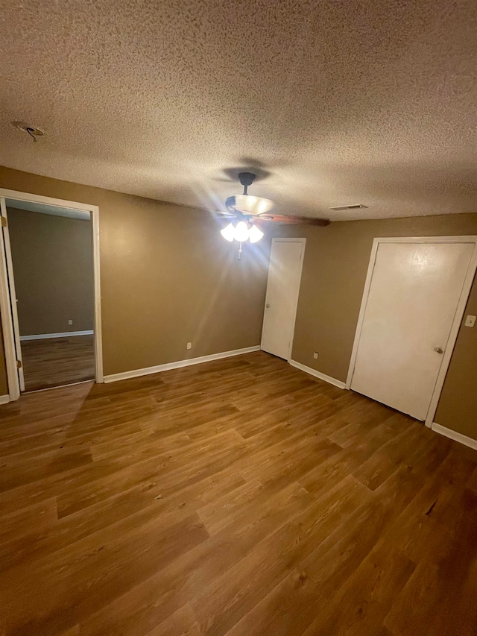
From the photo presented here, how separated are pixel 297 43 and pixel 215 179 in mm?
1530

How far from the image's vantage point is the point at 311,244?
13.2 ft

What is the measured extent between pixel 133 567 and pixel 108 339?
2.41 metres

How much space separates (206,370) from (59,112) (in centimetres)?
327

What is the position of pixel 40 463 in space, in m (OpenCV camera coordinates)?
(-1.58, 1.16, 2.00)

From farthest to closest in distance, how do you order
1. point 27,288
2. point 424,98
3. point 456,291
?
point 27,288, point 456,291, point 424,98

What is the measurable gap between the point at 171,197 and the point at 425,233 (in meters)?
3.00

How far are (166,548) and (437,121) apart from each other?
2640 millimetres

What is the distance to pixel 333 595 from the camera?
1.35 meters

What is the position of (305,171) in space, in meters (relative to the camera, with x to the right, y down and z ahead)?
(0.50, -1.07, 1.84)

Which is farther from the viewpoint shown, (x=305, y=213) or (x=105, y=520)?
(x=305, y=213)

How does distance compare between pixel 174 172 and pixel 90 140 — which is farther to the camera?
pixel 174 172

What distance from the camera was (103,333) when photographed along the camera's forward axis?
3.19 meters

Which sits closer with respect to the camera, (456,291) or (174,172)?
(174,172)

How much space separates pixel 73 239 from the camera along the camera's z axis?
4.84 m

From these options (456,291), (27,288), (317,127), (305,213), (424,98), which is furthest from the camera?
(27,288)

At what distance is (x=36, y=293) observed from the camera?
4660 mm

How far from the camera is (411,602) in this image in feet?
4.45

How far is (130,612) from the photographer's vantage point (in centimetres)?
122

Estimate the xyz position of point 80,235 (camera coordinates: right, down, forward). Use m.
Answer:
(-3.09, -1.60, 4.89)

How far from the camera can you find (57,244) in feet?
15.4

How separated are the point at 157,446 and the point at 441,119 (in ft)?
9.41

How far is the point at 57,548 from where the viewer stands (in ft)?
4.77
